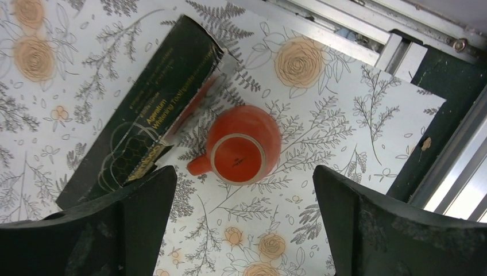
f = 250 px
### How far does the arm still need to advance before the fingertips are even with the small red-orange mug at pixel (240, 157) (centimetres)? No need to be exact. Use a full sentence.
To be level with the small red-orange mug at pixel (240, 157), the gripper must still advance 2 centimetres.

